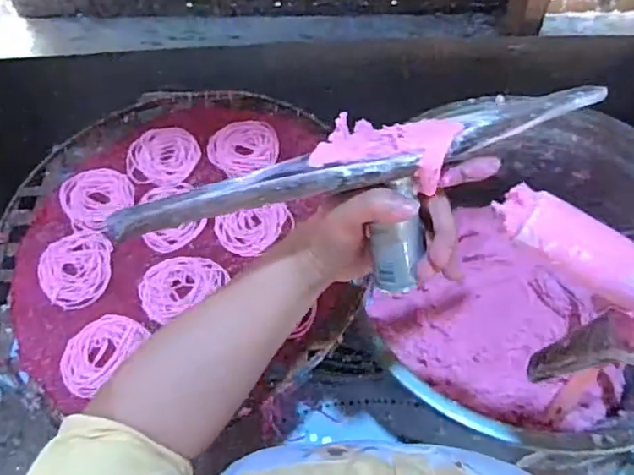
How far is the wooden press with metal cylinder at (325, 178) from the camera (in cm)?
33.6
